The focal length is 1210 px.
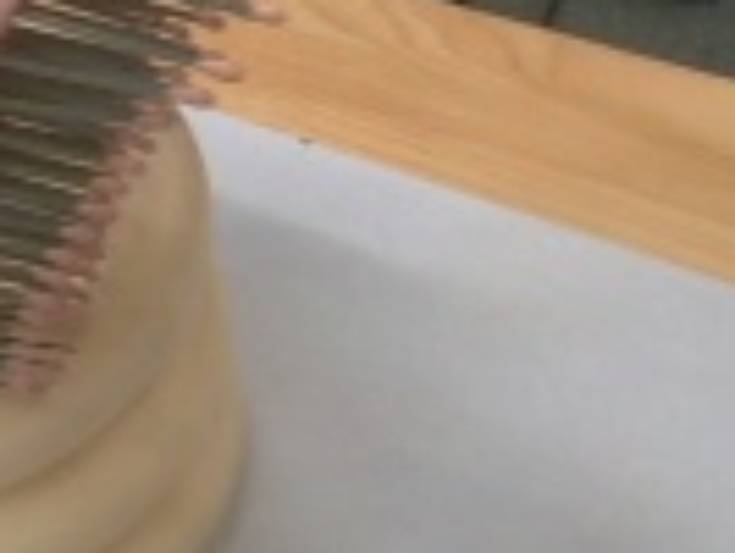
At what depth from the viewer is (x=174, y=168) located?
0.20 m

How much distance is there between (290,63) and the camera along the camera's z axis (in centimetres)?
38.6

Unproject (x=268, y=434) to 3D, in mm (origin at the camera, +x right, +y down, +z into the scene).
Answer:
(-23, 35, 276)

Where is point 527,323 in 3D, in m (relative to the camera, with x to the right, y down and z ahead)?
(0.038, 0.011, 0.296)

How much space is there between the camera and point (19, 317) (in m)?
0.14

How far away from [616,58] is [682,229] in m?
0.07

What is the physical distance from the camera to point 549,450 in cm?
27.4

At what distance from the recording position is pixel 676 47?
4.301ft

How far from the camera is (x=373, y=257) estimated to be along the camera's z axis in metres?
0.31

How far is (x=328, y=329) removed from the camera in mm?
295

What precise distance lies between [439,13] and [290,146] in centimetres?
9.6

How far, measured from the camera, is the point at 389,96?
0.38 m

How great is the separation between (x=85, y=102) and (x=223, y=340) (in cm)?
13.0

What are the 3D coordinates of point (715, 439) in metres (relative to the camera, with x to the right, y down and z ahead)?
(0.076, 0.035, 0.275)

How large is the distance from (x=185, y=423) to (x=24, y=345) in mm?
72

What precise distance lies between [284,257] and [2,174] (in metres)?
0.20

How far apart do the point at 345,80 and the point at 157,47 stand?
0.920ft

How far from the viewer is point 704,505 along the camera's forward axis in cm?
26.4
